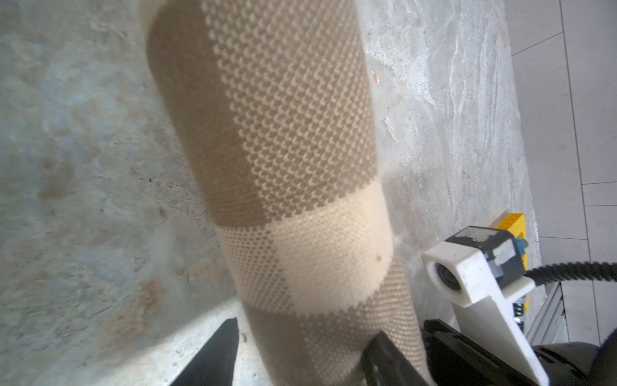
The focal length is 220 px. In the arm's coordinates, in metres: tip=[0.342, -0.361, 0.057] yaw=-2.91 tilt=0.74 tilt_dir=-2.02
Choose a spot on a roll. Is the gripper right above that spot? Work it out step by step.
Roll: at (284, 133)
Spot straight below the gripper: (301, 321)
Gap right in the picture ≈ -0.025 m
Gap up in the picture ≈ 0.064 m
Picture right, in the arm's axes = (cos(yaw), sin(yaw)) = (cos(-2.91), sin(-2.91)) = (-0.973, -0.230)
Picture up, in the arm's axes = (-sin(yaw), cos(yaw)) = (0.230, -0.973)
Move = gap right × picture right + gap up × picture up = -0.025 × (-0.973, -0.230) + 0.064 × (0.230, -0.973) = (0.039, -0.057) m
Target = tip + move = (0.342, -0.361) + (0.039, -0.057) = (0.381, -0.418) m
Distance to move = √(0.039² + (-0.057)²) = 0.069 m
Lined up (within 0.02 m)? 0.069 ≥ 0.02, so no
